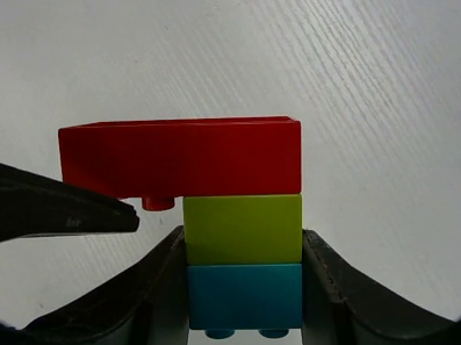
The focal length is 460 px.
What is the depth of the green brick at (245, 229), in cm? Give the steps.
Real size ≈ 3.1 cm
Opposite edges: (185, 231), (301, 228)
Size in the image = √((301 − 185)² + (231 − 228)²) = 116 px
Depth = focal length × real size / size in the image = 460 × 3.1 / 116 = 12.3 cm
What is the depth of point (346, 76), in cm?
24.9
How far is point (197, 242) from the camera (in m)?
0.125
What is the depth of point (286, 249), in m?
0.124
